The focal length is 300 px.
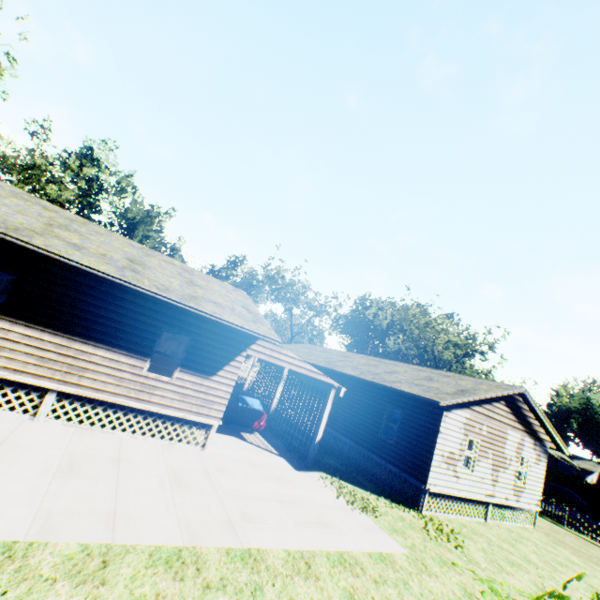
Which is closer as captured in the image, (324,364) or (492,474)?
(492,474)

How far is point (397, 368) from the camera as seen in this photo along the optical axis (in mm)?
19422

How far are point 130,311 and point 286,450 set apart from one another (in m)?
9.54

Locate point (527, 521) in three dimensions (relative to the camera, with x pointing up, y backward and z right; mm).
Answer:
(-12125, -16406, 12433)

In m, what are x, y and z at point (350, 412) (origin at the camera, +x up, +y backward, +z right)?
(-6.62, -17.58, 2.94)

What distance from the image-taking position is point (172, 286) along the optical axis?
1030cm

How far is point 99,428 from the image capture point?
9211mm

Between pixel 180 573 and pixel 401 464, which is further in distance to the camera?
pixel 401 464

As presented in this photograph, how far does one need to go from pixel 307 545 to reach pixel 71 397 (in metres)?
7.74

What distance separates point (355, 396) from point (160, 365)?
12.3 meters

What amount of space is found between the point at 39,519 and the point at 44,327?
5.39 metres

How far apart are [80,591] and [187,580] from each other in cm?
156

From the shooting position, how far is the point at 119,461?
311 inches

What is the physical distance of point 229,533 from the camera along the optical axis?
654 centimetres

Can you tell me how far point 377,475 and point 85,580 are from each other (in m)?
13.1

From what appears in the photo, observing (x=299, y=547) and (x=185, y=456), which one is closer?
(x=299, y=547)

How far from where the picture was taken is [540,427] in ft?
56.5

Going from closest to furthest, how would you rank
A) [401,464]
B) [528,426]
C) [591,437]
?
[401,464] → [528,426] → [591,437]

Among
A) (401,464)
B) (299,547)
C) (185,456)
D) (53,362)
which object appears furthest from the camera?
(401,464)

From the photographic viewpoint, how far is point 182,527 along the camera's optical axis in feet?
20.4

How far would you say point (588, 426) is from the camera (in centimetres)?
6275

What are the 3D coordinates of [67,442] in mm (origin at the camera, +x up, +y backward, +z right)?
(-3772, -7914, -6121)

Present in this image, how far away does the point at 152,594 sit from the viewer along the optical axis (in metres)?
4.47
